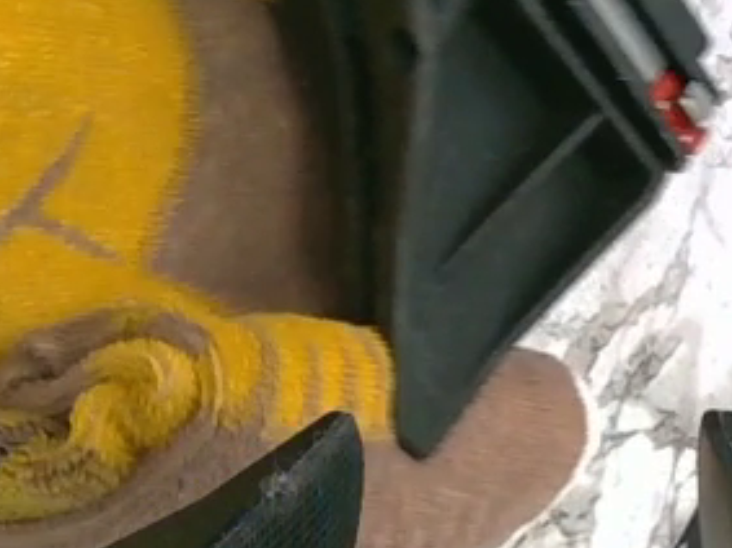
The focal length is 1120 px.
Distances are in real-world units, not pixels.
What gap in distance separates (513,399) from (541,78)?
2.83 inches

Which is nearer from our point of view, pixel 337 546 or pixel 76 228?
pixel 337 546

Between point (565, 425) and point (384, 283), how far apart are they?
0.203 feet

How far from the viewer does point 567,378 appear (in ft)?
0.87

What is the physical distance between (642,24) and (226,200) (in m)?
0.09

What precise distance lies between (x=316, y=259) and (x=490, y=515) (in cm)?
6.8

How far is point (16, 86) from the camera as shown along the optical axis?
0.21 metres

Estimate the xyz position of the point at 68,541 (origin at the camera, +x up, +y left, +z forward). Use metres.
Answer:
(-0.045, 0.048, 0.199)

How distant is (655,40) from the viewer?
225mm

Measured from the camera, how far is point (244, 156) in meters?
0.25

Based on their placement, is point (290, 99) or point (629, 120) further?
point (290, 99)

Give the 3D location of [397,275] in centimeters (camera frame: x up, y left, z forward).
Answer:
(0.0, -0.7, 22.4)

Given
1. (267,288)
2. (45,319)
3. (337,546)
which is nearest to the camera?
(337,546)

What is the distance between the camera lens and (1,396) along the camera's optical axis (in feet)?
0.67

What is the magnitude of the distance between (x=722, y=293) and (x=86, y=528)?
0.29 metres

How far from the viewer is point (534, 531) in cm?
33.2

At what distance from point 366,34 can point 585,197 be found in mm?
58

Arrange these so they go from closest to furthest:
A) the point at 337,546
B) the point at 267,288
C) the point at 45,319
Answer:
the point at 337,546
the point at 45,319
the point at 267,288

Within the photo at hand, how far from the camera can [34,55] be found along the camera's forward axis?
0.716 ft

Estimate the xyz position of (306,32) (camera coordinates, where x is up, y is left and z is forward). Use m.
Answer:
(0.050, 0.011, 0.241)

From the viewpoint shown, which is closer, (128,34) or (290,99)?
(128,34)

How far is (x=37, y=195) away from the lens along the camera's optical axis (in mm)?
219

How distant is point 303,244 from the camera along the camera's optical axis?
0.26m
